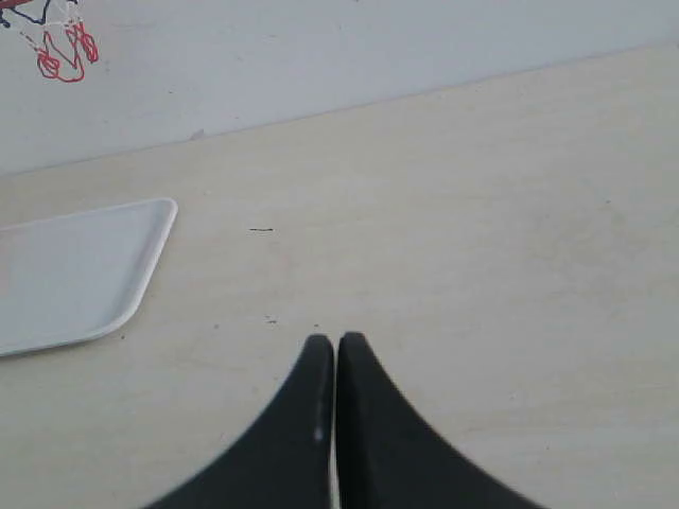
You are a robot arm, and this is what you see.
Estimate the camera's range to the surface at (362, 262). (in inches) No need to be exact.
~16 in
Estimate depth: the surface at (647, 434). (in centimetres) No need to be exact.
~26 cm
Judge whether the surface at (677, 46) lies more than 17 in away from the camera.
yes
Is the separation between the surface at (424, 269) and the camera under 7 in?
no
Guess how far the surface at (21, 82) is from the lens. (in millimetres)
~645 mm
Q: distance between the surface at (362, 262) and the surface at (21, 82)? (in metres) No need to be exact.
~0.52 m
